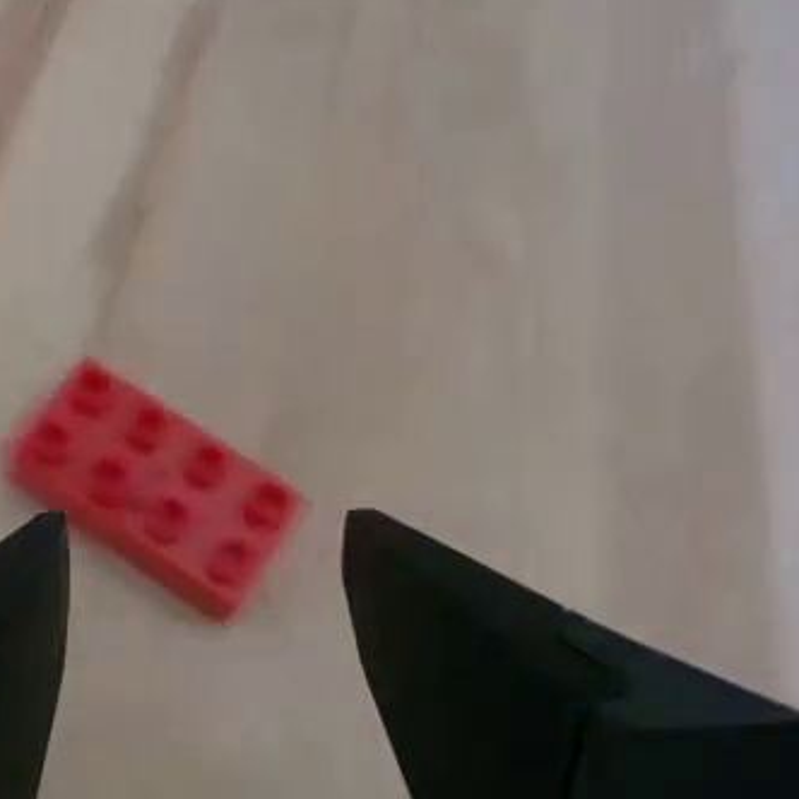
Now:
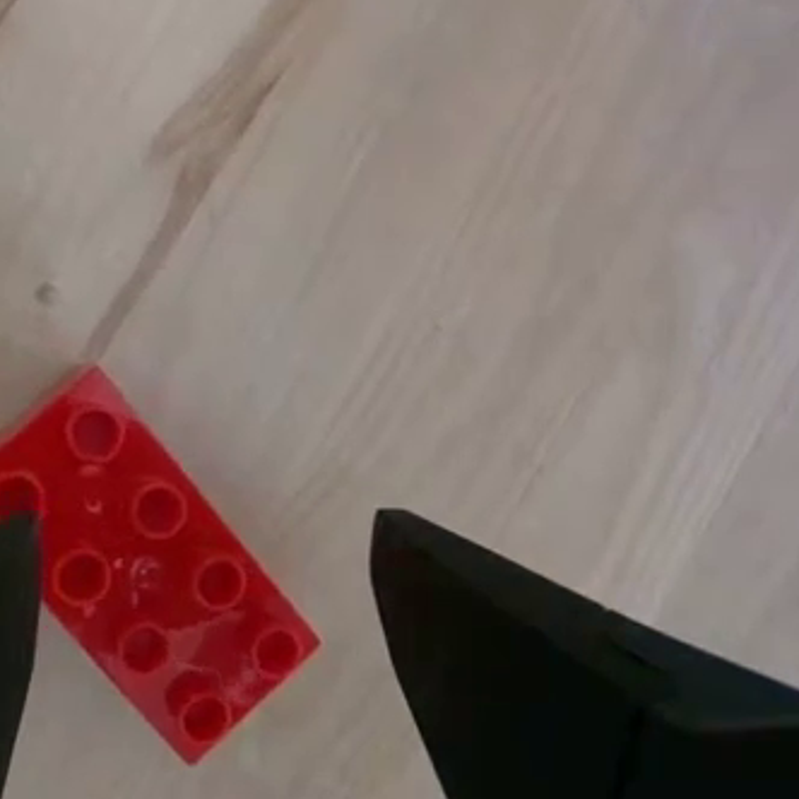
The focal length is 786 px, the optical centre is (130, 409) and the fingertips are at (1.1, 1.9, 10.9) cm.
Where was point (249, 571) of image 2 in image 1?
[235, 458]
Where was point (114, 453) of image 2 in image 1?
[114, 400]
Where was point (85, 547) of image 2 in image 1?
[108, 464]
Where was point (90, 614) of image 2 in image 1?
[124, 509]
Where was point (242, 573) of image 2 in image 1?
[230, 460]
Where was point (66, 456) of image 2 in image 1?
[81, 409]
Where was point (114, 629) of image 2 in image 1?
[141, 516]
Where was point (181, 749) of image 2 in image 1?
[221, 600]
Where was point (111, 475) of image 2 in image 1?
[116, 414]
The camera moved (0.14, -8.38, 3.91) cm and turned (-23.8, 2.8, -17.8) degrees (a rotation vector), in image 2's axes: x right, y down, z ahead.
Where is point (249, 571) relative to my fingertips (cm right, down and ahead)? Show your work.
Match in image 1: (235, 458)
Lens distortion: small
With the camera's turn undone = (235, 458) rotated by (23.8, -2.8, 17.8) degrees = (233, 152)
Parallax in y = 152 - 571 = -419 px
Pixels from centre = 152 - 409 = -257 px
Depth = (focal length × move down - pixels from centre × move ahead) / parallax = (786 × (-8.38) - (-257) × 3.91) / (-419) = (-6586.68 - (-1004.87)) / (-419) = -5581.81 / (-419) = 13.3 cm
Right of the camera = (x - centre x) × depth / focal length = (249 - 130) × 13.3 / 786 = 2.0 cm
Down from the camera = (y - centre y) × depth / focal length = (571 - 409) × 13.3 / 786 = 2.7 cm
Offset = (right, down, depth) - fingertips = (2.0, 2.7, 13.3) - (1.1, 1.9, 10.9) = (0.9, 0.8, 2.4) cm
Between the fingers? no
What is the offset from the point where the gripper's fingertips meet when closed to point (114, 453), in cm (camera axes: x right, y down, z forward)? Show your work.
Match in image 1: (114, 400)
Lens distortion: small
With the camera's turn undone = (114, 400) rotated by (23.8, -2.8, 17.8) degrees = (130, 45)
Parallax in y = 45 - 453 = -408 px
Pixels from centre = 45 - 409 = -364 px
Depth = (focal length × move down - pixels from centre × move ahead) / parallax = (786 × (-8.38) - (-364) × 3.91) / (-408) = (-6586.68 - (-1423.24)) / (-408) = -5163.44 / (-408) = 12.7 cm
Right of the camera = (x - centre x) × depth / focal length = (114 - 130) × 12.7 / 786 = -0.3 cm
Down from the camera = (y - centre y) × depth / focal length = (453 - 409) × 12.7 / 786 = 0.7 cm
Offset = (right, down, depth) - fingertips = (-0.3, 0.7, 12.7) - (1.1, 1.9, 10.9) = (-1.4, -1.2, 1.8) cm
Between the fingers? no
